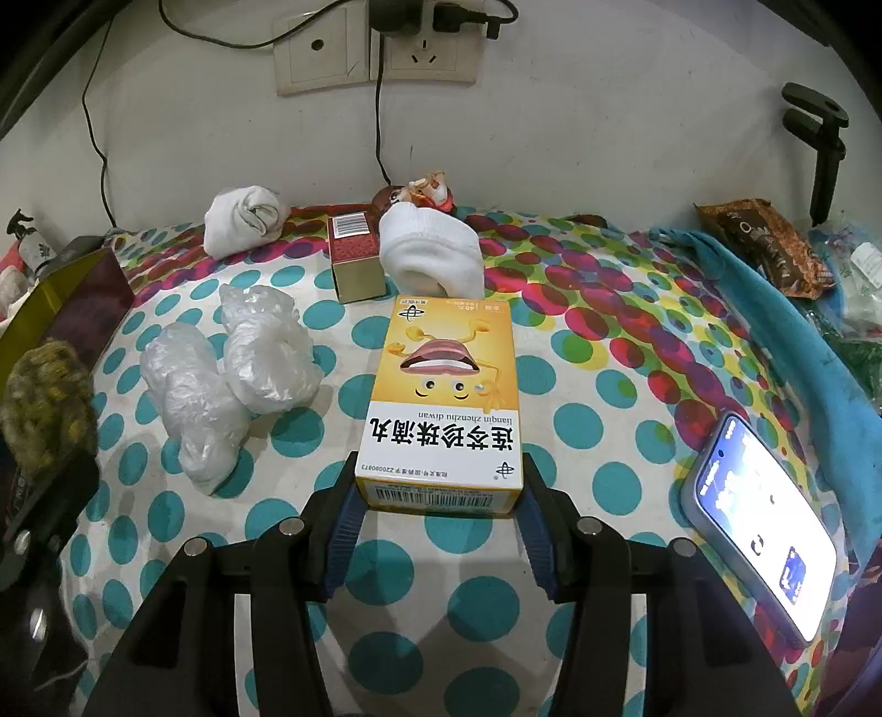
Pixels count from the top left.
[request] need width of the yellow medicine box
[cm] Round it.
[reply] 5 cm
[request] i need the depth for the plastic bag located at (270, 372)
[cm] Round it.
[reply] 11 cm
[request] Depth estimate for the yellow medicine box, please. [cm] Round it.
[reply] 11 cm
